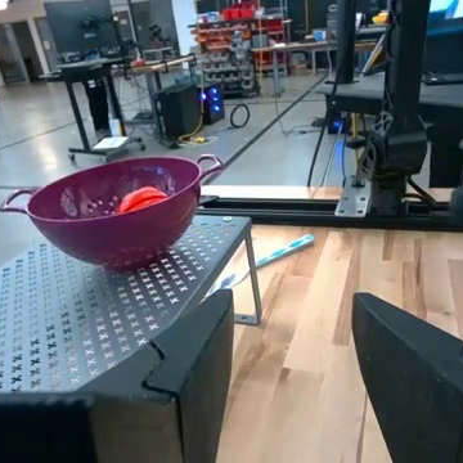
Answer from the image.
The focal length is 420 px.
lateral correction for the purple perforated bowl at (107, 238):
Left
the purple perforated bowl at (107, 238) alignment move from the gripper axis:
Left 0.126 metres, down 0.057 metres
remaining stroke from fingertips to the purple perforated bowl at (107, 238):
0.205 metres
